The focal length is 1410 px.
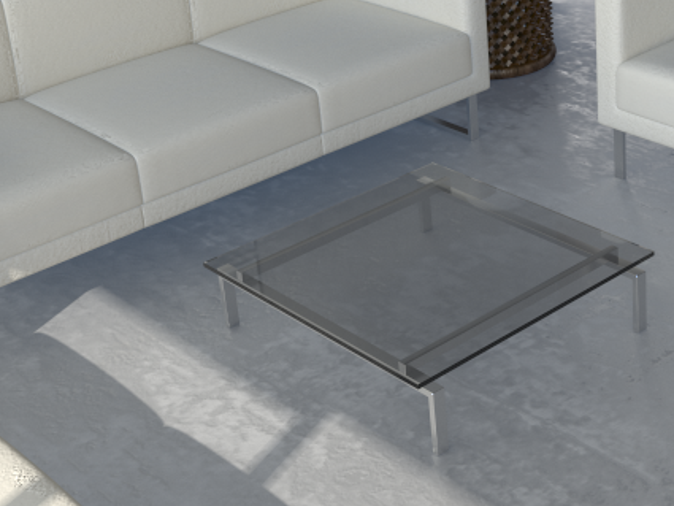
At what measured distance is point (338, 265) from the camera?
331cm

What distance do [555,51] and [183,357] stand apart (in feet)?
6.89

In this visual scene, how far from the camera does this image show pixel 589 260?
3.20 meters

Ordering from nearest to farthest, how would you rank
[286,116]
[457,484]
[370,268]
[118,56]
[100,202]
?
1. [457,484]
2. [370,268]
3. [100,202]
4. [286,116]
5. [118,56]

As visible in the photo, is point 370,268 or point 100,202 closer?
point 370,268

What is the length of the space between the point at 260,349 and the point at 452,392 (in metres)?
0.50

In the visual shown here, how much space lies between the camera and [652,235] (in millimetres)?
3674

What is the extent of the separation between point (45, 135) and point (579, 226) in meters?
1.38

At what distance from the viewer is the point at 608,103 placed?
3896 mm

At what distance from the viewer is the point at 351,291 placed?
3.20m

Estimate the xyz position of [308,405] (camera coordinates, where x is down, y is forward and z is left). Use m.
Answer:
(0.33, 3.16, 0.06)

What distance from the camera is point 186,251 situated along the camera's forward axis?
3870 mm

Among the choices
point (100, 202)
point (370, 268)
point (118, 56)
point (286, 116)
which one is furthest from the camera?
point (118, 56)

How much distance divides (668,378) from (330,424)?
0.75m

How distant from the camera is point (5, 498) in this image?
2.35 m

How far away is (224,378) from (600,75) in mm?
1388

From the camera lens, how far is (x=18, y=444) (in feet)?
10.3

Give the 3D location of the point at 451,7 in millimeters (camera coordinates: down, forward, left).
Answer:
(-734, 4160, -339)

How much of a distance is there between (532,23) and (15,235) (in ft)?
6.74

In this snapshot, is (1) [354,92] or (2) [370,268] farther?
(1) [354,92]

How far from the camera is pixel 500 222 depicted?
11.2 ft

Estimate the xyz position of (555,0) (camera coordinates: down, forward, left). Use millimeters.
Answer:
(-995, 5460, -863)
